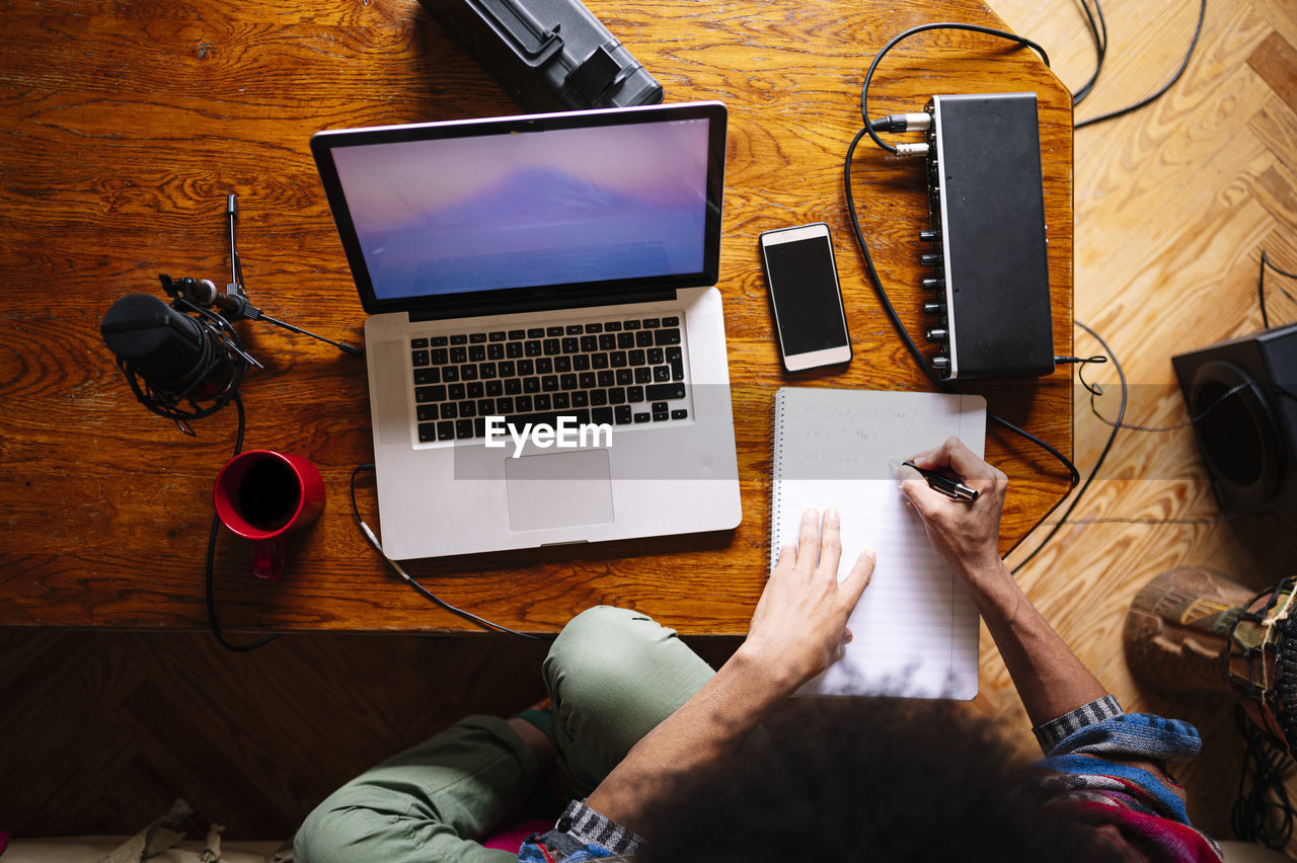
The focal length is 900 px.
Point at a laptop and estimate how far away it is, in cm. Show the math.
Position in the image: (541, 324)
Endpoints: (506, 119), (576, 542)
Size in pixels = sqrt((576 - 506)^2 + (542 - 119)^2) = 429 px
True size: about 41.6 cm
Distance = focal length * true size / size in pixels = 900 * 41.6 / 429 = 87.3 cm
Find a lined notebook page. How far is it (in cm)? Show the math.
Position in the image: (876, 518)
Endpoints: (846, 390), (921, 696)
Size in pixels = sqrt((921 - 846)^2 + (696 - 390)^2) = 315 px
True size: about 30.8 cm
Distance = focal length * true size / size in pixels = 900 * 30.8 / 315 = 88.0 cm
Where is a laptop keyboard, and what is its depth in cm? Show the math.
Position in the image: (550, 376)
Endpoints: (415, 386), (682, 366)
Size in pixels = sqrt((682 - 415)^2 + (386 - 366)^2) = 268 px
True size: about 26.1 cm
Distance = focal length * true size / size in pixels = 900 * 26.1 / 268 = 87.6 cm
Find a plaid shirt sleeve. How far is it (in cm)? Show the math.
Position in the image: (1124, 780)
Endpoints: (1059, 717), (1218, 862)
Size in pixels = sqrt((1218 - 1059)^2 + (862 - 717)^2) = 215 px
True size: about 18.7 cm
Distance = focal length * true size / size in pixels = 900 * 18.7 / 215 = 78.3 cm
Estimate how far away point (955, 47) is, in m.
0.916
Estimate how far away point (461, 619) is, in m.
0.874
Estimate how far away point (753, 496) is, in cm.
88.8
